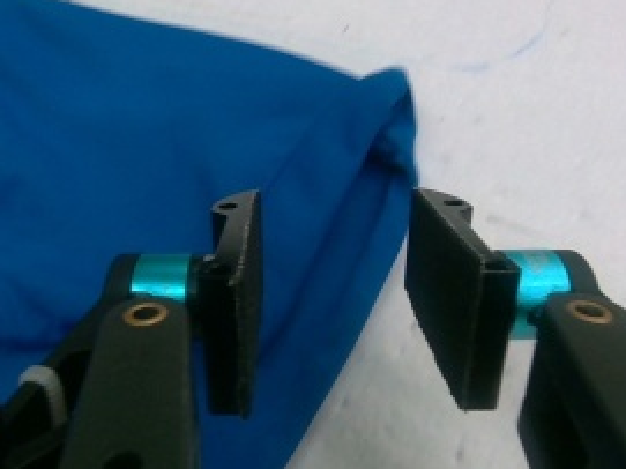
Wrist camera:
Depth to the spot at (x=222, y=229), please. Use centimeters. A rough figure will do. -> 9
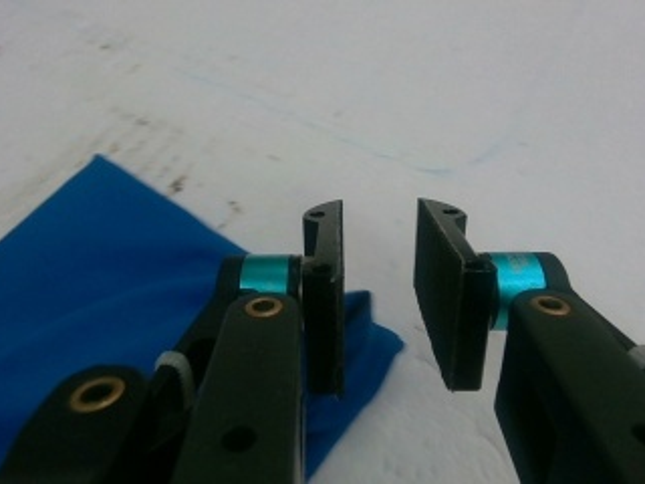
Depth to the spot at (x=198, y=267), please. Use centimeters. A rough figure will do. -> 18
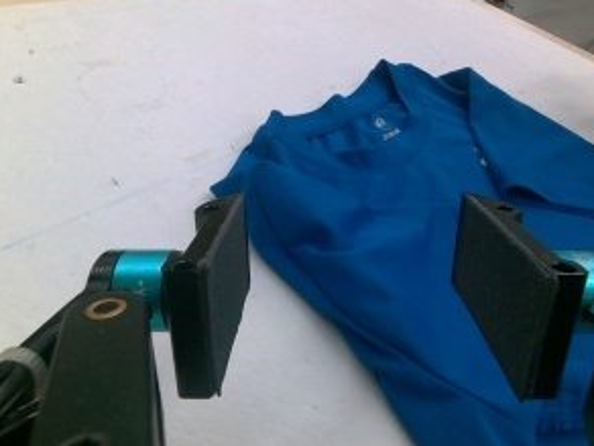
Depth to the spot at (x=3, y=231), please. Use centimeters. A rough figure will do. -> 18
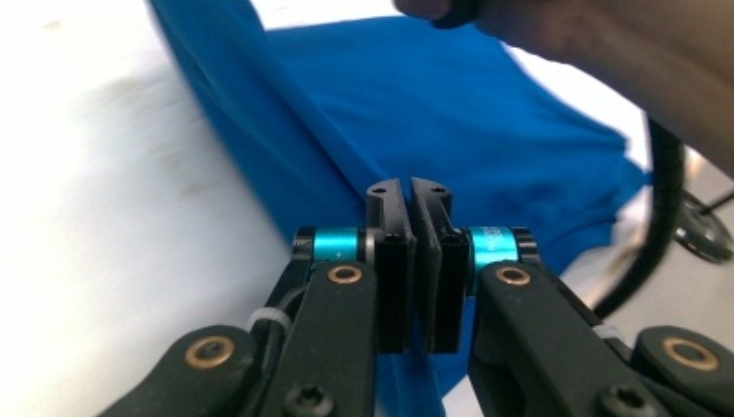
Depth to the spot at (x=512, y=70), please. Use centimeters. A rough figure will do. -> 34
